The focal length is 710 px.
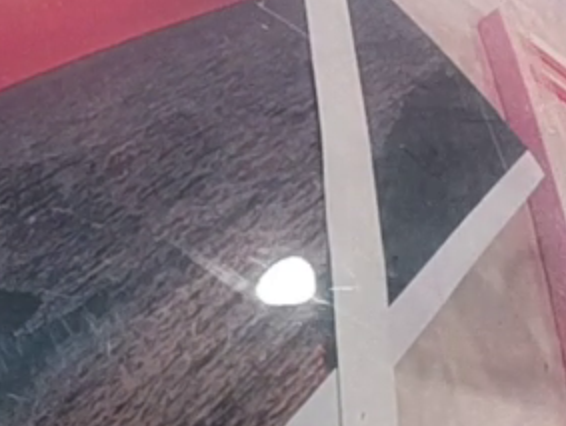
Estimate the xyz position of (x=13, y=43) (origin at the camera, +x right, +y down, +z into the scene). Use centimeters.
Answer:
(-8.6, -5.7, 21.3)

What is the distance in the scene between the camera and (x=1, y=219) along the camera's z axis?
18.2 cm

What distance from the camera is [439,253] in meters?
0.29

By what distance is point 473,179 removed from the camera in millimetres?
332

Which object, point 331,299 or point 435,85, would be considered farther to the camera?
point 435,85

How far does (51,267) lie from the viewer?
185 millimetres

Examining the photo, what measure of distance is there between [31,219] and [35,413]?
0.06 meters

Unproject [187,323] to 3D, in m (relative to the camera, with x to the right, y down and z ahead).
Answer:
(-0.028, 0.032, 0.203)

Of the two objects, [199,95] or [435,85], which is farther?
[435,85]

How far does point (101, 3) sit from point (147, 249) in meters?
0.10

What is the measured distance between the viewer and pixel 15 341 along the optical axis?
0.552 feet

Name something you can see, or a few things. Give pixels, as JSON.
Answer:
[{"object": "clear sheet", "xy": [483, 405]}]

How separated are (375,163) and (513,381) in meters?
0.11

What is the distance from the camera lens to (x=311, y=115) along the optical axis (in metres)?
0.28

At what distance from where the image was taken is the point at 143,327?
0.19 meters

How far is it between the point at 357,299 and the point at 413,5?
0.23 metres

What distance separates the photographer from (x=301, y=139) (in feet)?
0.90

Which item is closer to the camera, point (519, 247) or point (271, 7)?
point (271, 7)
